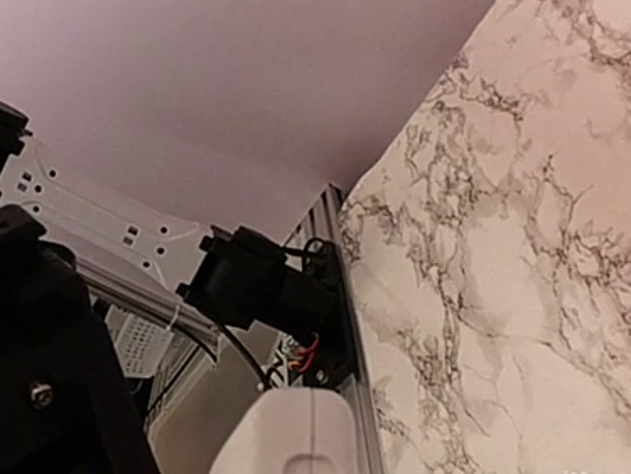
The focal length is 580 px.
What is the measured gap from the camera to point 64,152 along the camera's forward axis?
2.282ft

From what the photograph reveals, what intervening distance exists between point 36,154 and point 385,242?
0.331m

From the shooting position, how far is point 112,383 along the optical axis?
5.04 inches

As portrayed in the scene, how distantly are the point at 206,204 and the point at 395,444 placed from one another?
1.489 ft

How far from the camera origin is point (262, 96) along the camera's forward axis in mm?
681

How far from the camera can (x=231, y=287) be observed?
51.1cm

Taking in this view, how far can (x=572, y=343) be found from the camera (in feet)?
1.004

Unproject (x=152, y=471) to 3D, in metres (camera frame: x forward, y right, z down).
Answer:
(0.117, -0.035, 0.052)

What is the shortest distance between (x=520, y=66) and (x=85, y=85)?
494 mm

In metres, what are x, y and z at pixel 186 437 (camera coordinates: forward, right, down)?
(0.773, -0.177, 0.284)

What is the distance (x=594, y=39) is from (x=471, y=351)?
25.2cm

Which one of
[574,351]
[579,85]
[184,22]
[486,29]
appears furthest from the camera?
[184,22]

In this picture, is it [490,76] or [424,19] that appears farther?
[424,19]

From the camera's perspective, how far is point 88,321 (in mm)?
135

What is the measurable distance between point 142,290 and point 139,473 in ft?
2.406

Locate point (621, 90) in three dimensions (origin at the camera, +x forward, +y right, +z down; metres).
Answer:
(0.351, 0.210, -0.096)

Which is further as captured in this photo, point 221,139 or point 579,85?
point 221,139

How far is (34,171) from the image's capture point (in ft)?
1.467

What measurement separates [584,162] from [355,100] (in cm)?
37.4

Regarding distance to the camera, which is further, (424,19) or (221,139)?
(221,139)

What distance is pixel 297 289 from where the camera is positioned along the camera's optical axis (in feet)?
1.806

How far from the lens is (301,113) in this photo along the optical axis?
0.696 meters

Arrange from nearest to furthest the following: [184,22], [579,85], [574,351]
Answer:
[574,351]
[579,85]
[184,22]
